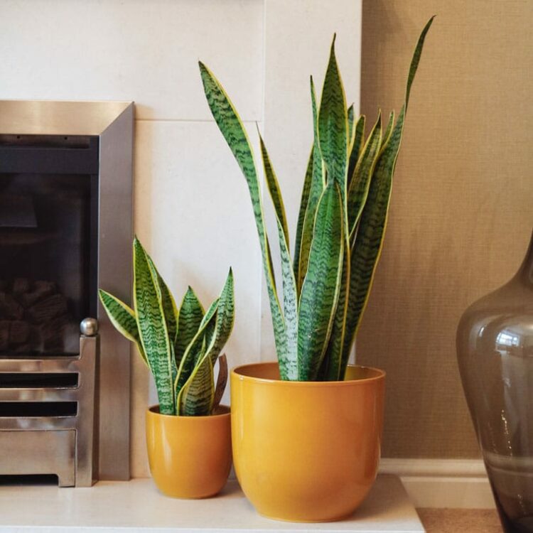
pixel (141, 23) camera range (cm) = 188.5
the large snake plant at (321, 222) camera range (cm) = 155.3
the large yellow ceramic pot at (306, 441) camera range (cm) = 157.4
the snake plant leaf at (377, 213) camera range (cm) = 165.2
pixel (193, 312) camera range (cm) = 176.1
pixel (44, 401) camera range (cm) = 184.3
